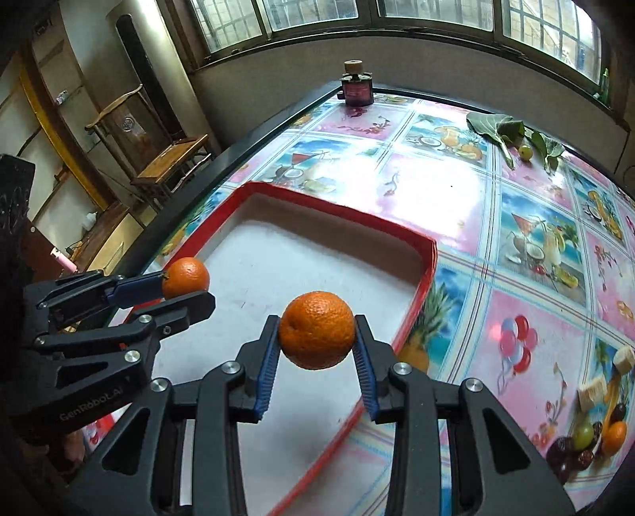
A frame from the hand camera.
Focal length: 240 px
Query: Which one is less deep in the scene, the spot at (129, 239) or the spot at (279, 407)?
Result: The spot at (279, 407)
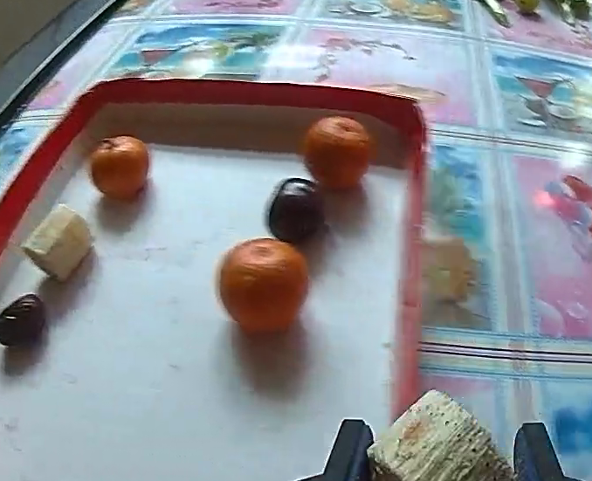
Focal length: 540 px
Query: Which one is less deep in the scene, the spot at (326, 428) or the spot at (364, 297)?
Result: The spot at (326, 428)
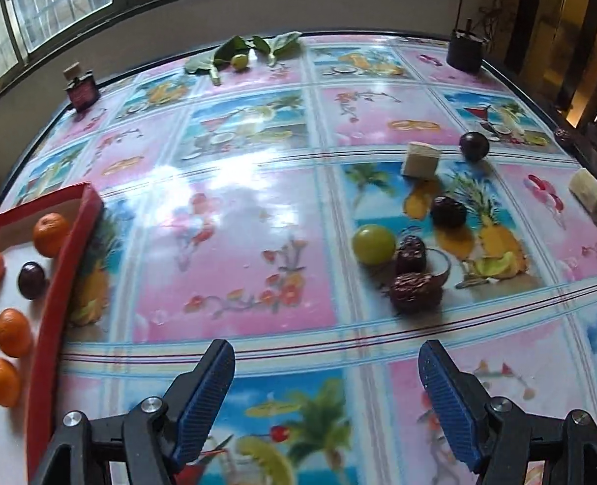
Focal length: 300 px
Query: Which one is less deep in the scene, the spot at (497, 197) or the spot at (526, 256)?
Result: The spot at (526, 256)
